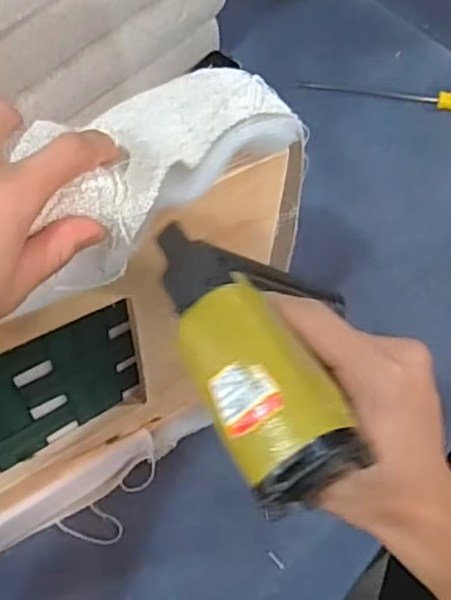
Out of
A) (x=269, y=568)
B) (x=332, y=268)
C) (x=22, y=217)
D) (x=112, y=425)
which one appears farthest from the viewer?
(x=332, y=268)

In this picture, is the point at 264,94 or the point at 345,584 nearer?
the point at 264,94

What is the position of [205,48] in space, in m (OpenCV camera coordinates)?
(-0.026, -0.341, 0.879)

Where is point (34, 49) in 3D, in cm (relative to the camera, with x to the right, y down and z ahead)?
(-19.3, -25.5, 67.1)

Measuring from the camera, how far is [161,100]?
0.402 m

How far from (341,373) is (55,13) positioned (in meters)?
0.519

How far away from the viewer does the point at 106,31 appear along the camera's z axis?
716 mm

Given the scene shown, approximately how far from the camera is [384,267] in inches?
32.35

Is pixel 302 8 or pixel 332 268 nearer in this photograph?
pixel 332 268

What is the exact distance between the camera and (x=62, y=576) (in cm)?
70.7

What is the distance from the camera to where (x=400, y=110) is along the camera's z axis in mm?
886

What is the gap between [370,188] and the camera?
2.823ft

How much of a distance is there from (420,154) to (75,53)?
459 mm

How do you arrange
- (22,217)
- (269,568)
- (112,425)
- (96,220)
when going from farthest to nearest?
1. (269,568)
2. (112,425)
3. (96,220)
4. (22,217)

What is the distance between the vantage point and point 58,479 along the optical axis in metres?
0.656

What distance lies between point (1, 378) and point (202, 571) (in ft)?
1.116

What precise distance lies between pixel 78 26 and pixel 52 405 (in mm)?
393

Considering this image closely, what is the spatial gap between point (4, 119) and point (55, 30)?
37.9cm

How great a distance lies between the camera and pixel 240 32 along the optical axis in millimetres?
917

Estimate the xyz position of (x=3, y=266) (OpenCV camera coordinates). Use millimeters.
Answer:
(-98, -15, 298)

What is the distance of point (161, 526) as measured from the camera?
711 millimetres

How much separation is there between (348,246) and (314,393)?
1.862 ft
